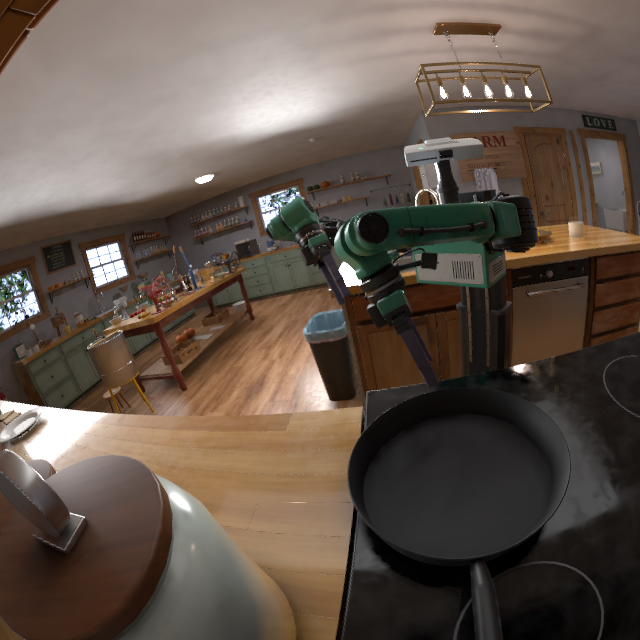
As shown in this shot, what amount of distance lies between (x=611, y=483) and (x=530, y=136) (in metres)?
4.419

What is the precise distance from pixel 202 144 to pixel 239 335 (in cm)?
262.3

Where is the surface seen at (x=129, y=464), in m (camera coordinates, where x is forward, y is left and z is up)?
(0.177, 0.148, -0.112)

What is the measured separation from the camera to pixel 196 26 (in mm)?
843

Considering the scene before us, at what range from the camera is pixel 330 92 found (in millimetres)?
2140

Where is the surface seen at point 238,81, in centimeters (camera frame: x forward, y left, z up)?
(157.7, 58.5, 171.2)

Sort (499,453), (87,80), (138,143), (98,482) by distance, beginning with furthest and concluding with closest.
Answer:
(138,143) → (87,80) → (499,453) → (98,482)

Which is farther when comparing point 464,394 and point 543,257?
point 543,257

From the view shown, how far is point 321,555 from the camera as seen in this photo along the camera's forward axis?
272 millimetres

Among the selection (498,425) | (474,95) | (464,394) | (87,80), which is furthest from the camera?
(474,95)

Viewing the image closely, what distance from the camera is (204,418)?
2.026 feet

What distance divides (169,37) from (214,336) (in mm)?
3366

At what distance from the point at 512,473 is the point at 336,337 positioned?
1589mm

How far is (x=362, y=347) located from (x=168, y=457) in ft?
4.132

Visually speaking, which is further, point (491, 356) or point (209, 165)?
point (209, 165)

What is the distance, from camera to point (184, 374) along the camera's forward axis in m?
3.259

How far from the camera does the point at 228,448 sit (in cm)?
50.3

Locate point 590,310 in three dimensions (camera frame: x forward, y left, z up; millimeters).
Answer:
(1308, -1708, 60)

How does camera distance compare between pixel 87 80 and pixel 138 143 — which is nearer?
pixel 87 80

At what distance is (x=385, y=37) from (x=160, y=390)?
3.883 m

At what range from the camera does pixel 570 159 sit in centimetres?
265.4

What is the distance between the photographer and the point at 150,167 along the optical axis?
8.824 ft

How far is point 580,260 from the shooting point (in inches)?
48.78
